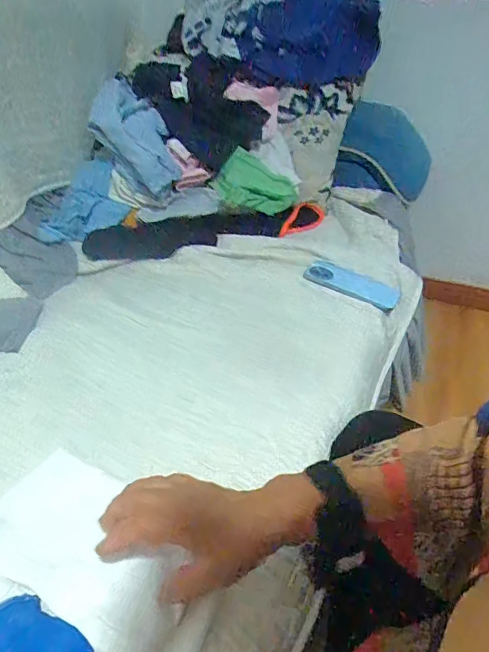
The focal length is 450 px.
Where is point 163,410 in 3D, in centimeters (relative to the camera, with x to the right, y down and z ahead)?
(-9.8, 10.2, 54.5)

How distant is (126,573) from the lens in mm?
376

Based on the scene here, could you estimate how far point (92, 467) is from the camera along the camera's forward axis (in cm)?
46.6

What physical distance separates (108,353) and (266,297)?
27.4 centimetres

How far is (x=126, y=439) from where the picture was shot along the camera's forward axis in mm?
506

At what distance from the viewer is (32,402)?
53.4cm

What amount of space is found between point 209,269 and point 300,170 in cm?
39.2

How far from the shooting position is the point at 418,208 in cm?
104.4

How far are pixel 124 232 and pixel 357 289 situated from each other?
1.588ft

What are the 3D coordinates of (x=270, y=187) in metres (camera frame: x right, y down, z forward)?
(0.051, -0.274, 0.893)

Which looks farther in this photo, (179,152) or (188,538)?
(179,152)

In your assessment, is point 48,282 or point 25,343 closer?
point 25,343

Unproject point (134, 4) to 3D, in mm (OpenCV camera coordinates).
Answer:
(-268, -782, 1098)

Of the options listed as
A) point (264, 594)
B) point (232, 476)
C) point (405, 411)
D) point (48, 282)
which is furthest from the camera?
point (405, 411)

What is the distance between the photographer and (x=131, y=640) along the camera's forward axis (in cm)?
33.6

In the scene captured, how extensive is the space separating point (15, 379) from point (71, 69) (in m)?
0.706

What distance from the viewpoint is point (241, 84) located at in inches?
40.54

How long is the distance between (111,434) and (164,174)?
59.9cm

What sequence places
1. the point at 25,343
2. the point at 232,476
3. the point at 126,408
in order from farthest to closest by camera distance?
the point at 25,343 → the point at 126,408 → the point at 232,476

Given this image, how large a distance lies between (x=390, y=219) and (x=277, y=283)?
0.377 m

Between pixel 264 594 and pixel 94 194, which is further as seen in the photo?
pixel 94 194

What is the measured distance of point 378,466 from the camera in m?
0.347

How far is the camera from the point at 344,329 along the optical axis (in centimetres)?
71.6
